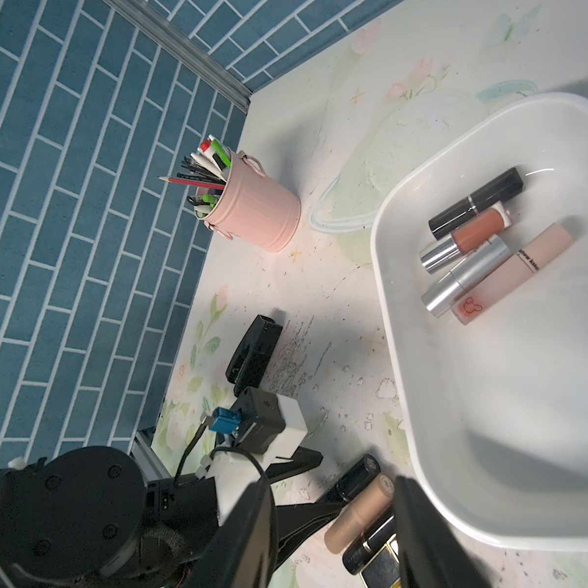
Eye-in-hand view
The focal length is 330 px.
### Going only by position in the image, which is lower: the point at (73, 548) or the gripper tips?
the point at (73, 548)

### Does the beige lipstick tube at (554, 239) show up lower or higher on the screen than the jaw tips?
higher

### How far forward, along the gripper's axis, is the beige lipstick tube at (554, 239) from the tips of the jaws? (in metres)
approx. 0.177 m

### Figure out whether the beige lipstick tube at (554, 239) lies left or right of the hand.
right

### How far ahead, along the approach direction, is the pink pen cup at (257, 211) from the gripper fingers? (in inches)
approx. 15.1 in

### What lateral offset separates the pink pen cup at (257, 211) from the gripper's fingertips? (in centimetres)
left 9.0 cm

